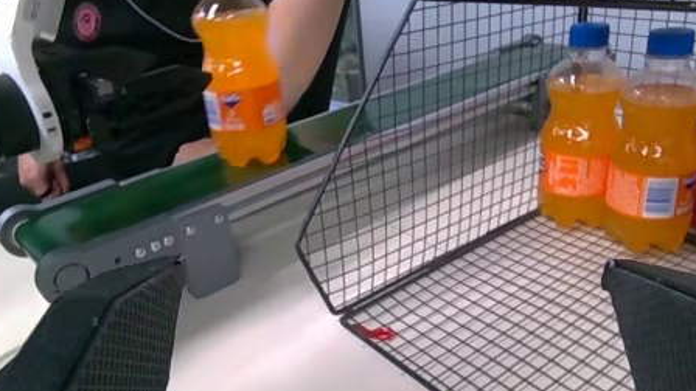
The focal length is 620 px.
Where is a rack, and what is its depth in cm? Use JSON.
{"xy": [424, 244], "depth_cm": 50.5}
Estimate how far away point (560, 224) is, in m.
0.503
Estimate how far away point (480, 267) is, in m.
0.468
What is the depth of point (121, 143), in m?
0.406
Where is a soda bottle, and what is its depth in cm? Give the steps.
Pixel: (584, 84)
Edges: (571, 226), (590, 22)
Size in pixels = √((590 − 571)² + (226 − 22)²) = 205 px
Physical size ≈ 15.5 cm
Distance = focal length × physical size / size in pixels = 620 × 15.5 / 205 = 46.9 cm
